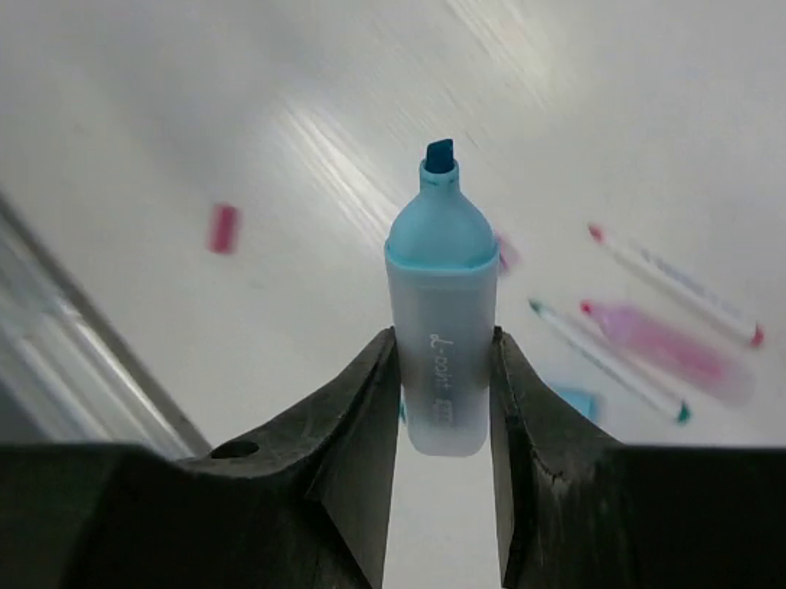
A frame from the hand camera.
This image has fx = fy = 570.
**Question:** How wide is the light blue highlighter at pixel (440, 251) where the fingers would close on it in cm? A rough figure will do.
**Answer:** 2

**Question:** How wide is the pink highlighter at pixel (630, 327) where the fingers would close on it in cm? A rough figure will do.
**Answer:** 2

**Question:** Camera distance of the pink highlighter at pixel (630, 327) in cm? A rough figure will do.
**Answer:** 32

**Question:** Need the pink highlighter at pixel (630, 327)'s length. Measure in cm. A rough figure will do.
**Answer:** 11

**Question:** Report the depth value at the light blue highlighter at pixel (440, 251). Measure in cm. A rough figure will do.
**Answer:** 11

